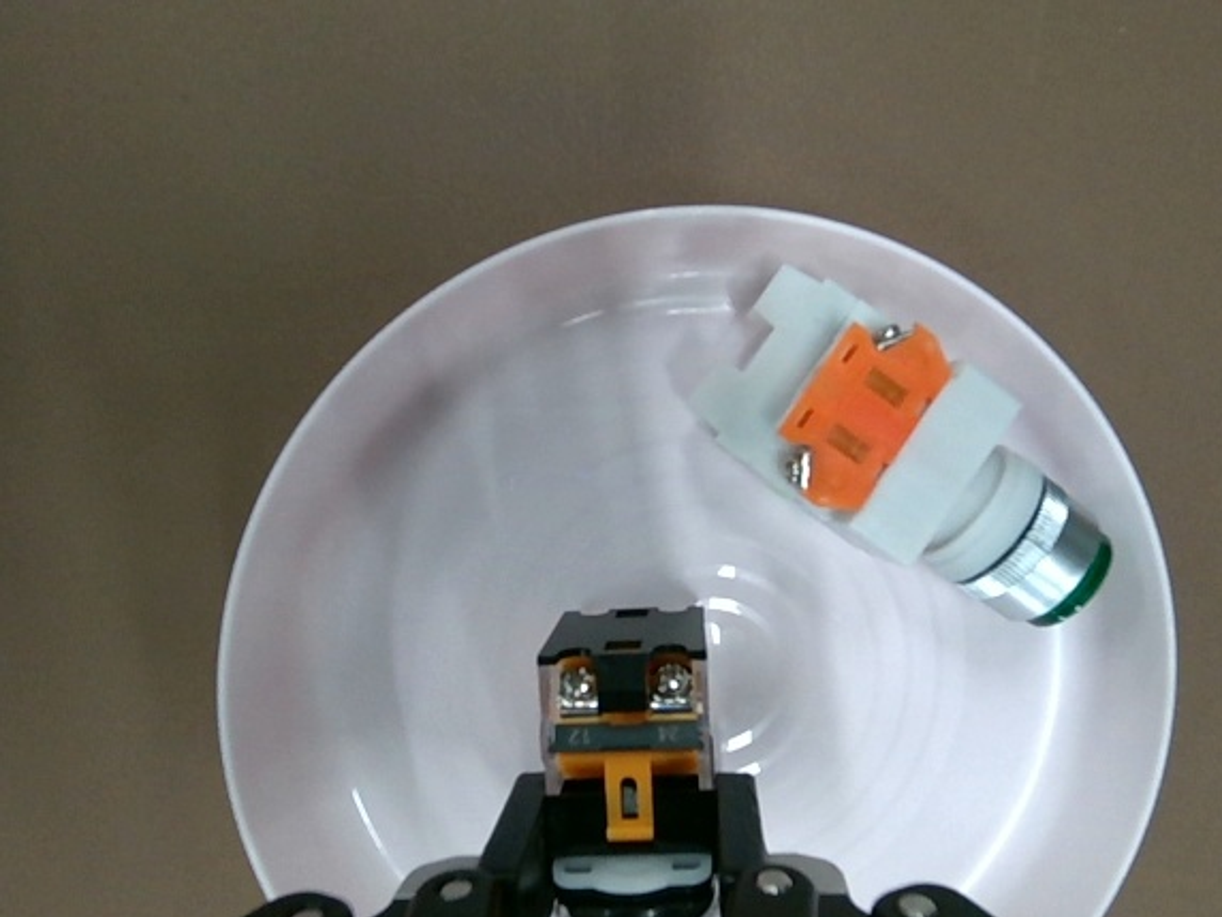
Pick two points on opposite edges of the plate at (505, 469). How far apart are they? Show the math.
True size ≈ 17.6 cm
Opposite edges: (242, 542), (1170, 601)
Apparent size = √((1170 - 242)² + (601 - 542)²) = 930 px
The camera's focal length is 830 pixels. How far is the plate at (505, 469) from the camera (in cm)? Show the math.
Depth = focal length · true size / apparent size = 830 · 17.6 / 930 = 15.7 cm
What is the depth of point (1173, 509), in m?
0.18
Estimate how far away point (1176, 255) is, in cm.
17.5
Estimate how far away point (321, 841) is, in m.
0.16
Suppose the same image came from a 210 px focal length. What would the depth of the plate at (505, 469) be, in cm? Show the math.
Depth = focal length · true size / apparent size = 210 · 17.6 / 930 = 4.0 cm
